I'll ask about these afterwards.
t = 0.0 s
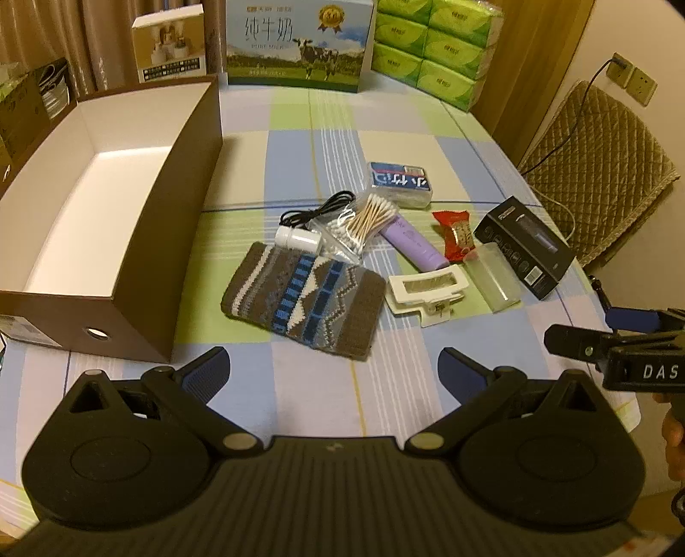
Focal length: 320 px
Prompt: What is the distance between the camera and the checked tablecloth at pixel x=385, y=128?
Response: 0.501 m

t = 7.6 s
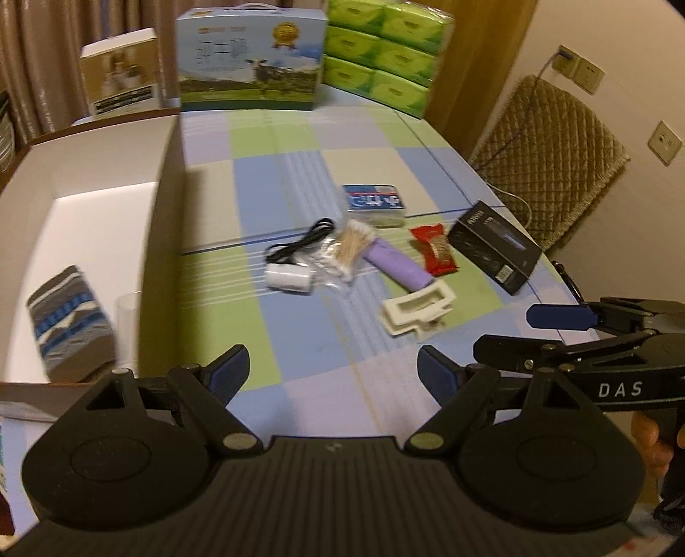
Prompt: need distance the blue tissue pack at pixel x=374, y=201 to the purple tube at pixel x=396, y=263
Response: 0.092 m

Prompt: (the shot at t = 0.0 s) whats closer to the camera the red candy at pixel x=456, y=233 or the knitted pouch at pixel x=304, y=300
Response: the knitted pouch

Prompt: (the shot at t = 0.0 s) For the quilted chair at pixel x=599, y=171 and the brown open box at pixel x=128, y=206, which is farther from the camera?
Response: the quilted chair

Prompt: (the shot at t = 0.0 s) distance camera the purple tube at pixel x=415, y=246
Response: 0.331 m

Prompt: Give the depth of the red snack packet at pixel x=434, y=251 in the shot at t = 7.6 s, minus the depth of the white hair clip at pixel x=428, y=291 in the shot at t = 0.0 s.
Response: 0.076 m

